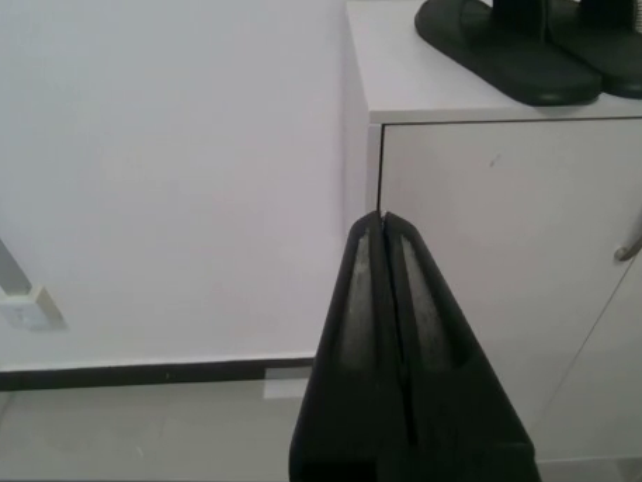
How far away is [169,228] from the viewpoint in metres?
0.78

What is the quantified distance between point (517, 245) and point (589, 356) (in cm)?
25.5

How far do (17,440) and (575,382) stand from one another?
109.1 centimetres

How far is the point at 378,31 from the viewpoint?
1.535ft

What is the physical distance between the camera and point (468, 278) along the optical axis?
0.46 m

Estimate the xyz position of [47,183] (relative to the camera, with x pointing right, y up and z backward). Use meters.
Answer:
(-0.420, 0.088, -0.720)

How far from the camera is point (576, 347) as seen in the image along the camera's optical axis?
55.2 cm

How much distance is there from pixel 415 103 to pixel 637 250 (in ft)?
0.91

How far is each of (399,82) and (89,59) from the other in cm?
44.7

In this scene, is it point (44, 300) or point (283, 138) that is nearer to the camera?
point (283, 138)

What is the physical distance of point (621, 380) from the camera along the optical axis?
23.97 inches

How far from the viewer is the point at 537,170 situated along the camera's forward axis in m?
0.37

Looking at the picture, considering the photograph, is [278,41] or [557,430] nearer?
[278,41]

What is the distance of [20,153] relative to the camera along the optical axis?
2.253 feet

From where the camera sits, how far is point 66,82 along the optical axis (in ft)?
2.05

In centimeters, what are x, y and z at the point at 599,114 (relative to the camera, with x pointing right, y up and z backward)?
(21.5, 9.8, -34.1)

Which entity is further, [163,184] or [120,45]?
[163,184]

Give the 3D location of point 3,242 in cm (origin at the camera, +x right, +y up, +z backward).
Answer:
(-53.5, -0.3, -79.1)

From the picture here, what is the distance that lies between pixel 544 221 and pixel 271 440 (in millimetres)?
785

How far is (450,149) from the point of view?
35.3 cm

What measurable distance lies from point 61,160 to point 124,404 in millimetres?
592

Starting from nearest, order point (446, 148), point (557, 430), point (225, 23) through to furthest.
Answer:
1. point (446, 148)
2. point (225, 23)
3. point (557, 430)

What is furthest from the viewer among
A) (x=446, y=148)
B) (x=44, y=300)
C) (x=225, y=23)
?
(x=44, y=300)
